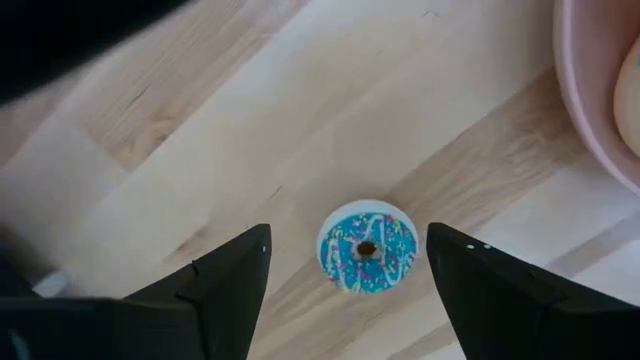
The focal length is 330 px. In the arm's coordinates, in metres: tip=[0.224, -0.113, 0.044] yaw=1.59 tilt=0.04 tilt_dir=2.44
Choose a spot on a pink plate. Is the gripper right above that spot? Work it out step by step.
Pink plate: at (591, 90)
Where the gripper would land: (340, 186)
Offset right in the picture ≈ 0.100 m
Offset up in the picture ≈ 0.047 m
Picture right, in the arm's axes = (cos(yaw), sin(yaw)) = (cos(1.59), sin(1.59)) = (-0.019, 1.000)
Picture up, in the arm's axes = (-sin(yaw), cos(yaw)) = (-1.000, -0.019)
Move = offset right × picture right + offset up × picture up = 0.100 × (-0.019, 1.000) + 0.047 × (-1.000, -0.019) = (-0.049, 0.099) m
New position = tip + move = (0.224, -0.113) + (-0.049, 0.099) = (0.175, -0.014) m
Length of the move = √((-0.049)² + 0.099²) = 0.110 m
Lined up (within 0.02 m)? 0.110 ≥ 0.02, so no
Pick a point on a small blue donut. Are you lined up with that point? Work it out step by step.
Small blue donut: at (365, 248)
Where the gripper would land: (340, 186)
Offset right in the picture ≈ 0.011 m
Offset up in the picture ≈ -0.025 m
Picture right, in the arm's axes = (cos(yaw), sin(yaw)) = (cos(1.59), sin(1.59)) = (-0.019, 1.000)
Picture up, in the arm's axes = (-sin(yaw), cos(yaw)) = (-1.000, -0.019)
Move = offset right × picture right + offset up × picture up = 0.011 × (-0.019, 1.000) + (-0.025) × (-1.000, -0.019) = (0.025, 0.011) m
New position = tip + move = (0.224, -0.113) + (0.025, 0.011) = (0.249, -0.102) m
Length of the move = √(0.025² + 0.011²) = 0.027 m
Lined up (within 0.02 m)? 0.027 ≥ 0.02, so no
